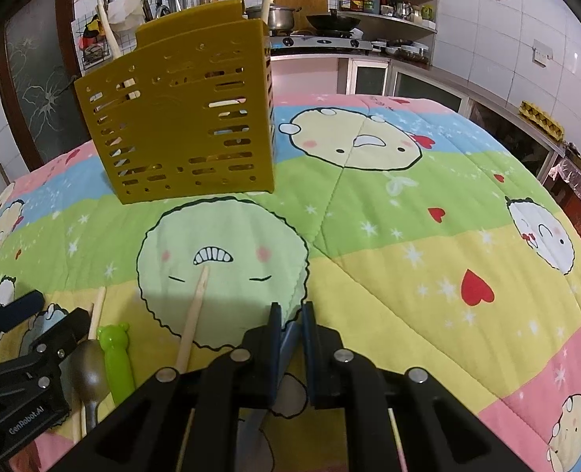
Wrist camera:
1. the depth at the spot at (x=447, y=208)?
The estimated depth of the spot at (x=447, y=208) from the camera is 162 mm.
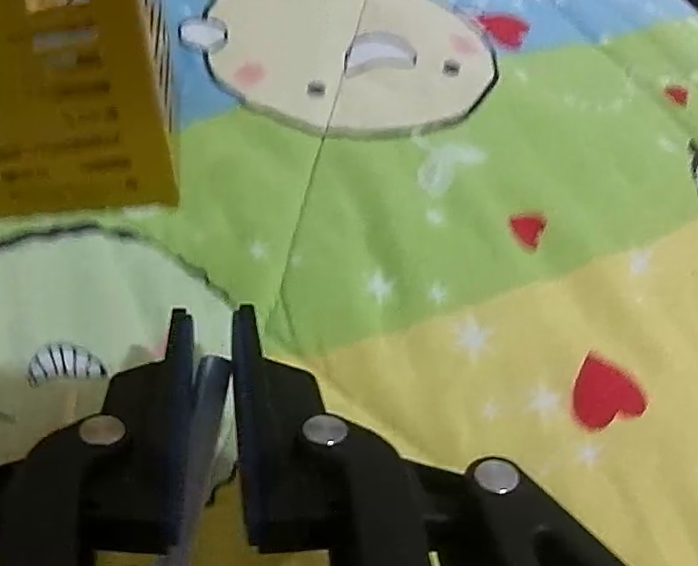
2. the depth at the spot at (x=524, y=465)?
The estimated depth of the spot at (x=524, y=465) from the camera is 152 mm.
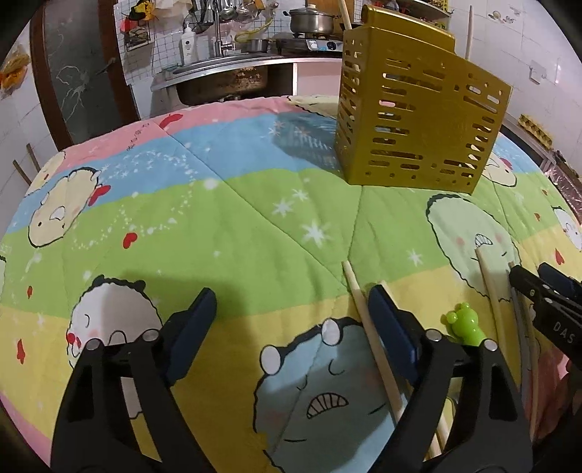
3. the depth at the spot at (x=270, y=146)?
The estimated depth of the spot at (x=270, y=146) from the camera is 213 mm.
